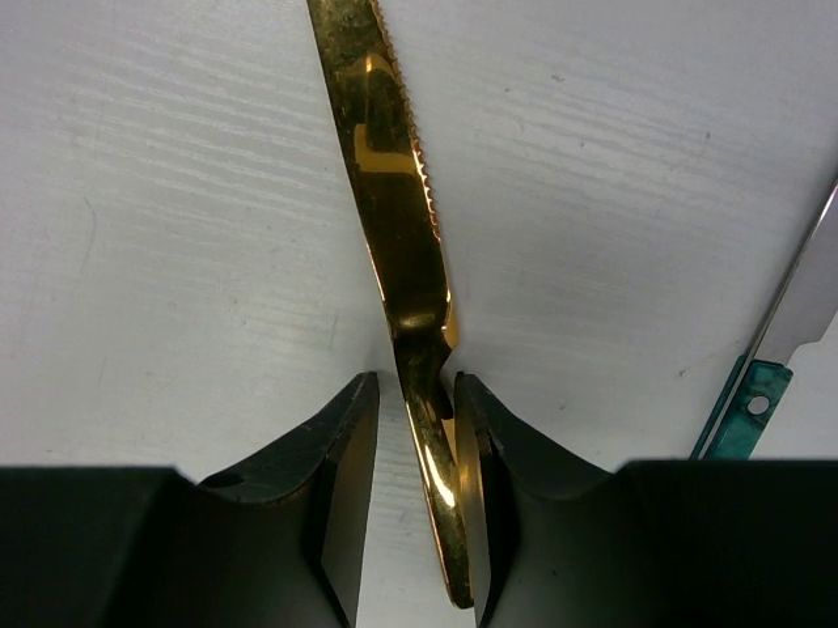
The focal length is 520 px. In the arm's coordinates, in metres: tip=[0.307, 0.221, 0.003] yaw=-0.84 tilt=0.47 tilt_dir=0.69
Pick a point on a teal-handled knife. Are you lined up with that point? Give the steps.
Teal-handled knife: pixel (804, 306)
Going straight down, the gripper lands at: (414, 384)
Offset right in the picture ≈ 0.109 m
Offset up in the picture ≈ 0.022 m
Picture right, in the arm's axes = (cos(yaw), sin(yaw)) = (cos(-0.84), sin(-0.84)) = (0.667, -0.745)
Picture up, in the arm's axes = (-sin(yaw), cos(yaw)) = (0.745, 0.667)
Move = offset right × picture right + offset up × picture up = 0.109 × (0.667, -0.745) + 0.022 × (0.745, 0.667) = (0.089, -0.067) m
Goal = tip + move = (0.307, 0.221) + (0.089, -0.067) = (0.396, 0.154) m
Length of the move = √(0.089² + (-0.067)²) = 0.111 m
Lined up (within 0.02 m)? 0.111 ≥ 0.02, so no
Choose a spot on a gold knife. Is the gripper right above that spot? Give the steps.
Gold knife: pixel (373, 121)
Going straight down, the gripper lands at: (414, 384)
Offset right in the picture ≈ -0.008 m
Offset up in the picture ≈ 0.072 m
Picture right, in the arm's axes = (cos(yaw), sin(yaw)) = (cos(-0.84), sin(-0.84)) = (0.667, -0.745)
Picture up, in the arm's axes = (-sin(yaw), cos(yaw)) = (0.745, 0.667)
Move = offset right × picture right + offset up × picture up = -0.008 × (0.667, -0.745) + 0.072 × (0.745, 0.667) = (0.048, 0.054) m
Goal = tip + move = (0.307, 0.221) + (0.048, 0.054) = (0.355, 0.275) m
Length of the move = √(0.048² + 0.054²) = 0.072 m
Lined up (within 0.02 m)? 0.072 ≥ 0.02, so no
